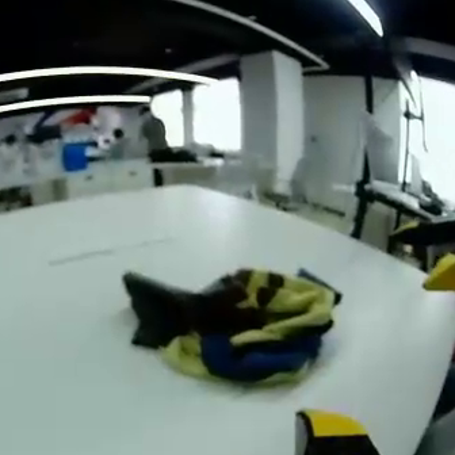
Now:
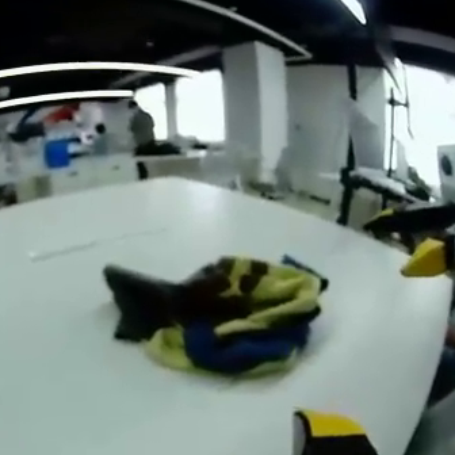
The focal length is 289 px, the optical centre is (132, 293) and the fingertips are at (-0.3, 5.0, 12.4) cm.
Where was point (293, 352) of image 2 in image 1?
[305, 364]
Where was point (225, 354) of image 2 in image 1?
[240, 363]
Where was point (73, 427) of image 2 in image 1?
[87, 429]
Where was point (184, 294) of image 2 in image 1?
[203, 304]
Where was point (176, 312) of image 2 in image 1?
[194, 320]
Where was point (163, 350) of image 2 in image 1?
[179, 357]
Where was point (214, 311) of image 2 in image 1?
[230, 321]
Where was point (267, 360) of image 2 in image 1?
[280, 371]
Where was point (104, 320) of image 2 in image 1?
[121, 326]
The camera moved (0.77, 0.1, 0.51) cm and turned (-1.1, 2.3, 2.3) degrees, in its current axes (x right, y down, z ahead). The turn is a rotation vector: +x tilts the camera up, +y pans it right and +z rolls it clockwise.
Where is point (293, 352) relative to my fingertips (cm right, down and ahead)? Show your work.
In image 1: (305, 364)
Lens distortion: too large to triangulate
Depth: about 24.8 cm
Right of the camera: about 15.8 cm
Down from the camera: about 5.8 cm
Offset = (right, down, depth) - fingertips = (15.8, 5.8, 24.8) - (-0.3, 5.0, 12.4) = (16.1, 0.8, 12.4) cm
Between the fingers? no
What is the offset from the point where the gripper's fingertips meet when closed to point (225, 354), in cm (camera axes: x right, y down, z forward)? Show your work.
In image 1: (240, 363)
Lens distortion: too large to triangulate
Depth: about 24.4 cm
Right of the camera: about 8.3 cm
Down from the camera: about 5.4 cm
Offset = (right, down, depth) - fingertips = (8.3, 5.4, 24.4) - (-0.3, 5.0, 12.4) = (8.6, 0.4, 12.0) cm
Between the fingers? no
